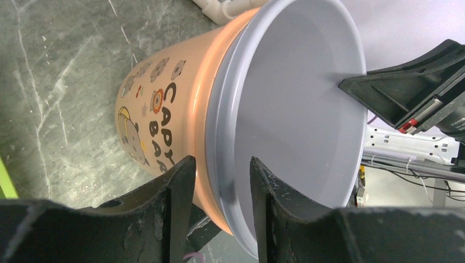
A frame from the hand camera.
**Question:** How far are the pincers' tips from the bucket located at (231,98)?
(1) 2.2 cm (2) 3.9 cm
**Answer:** (2)

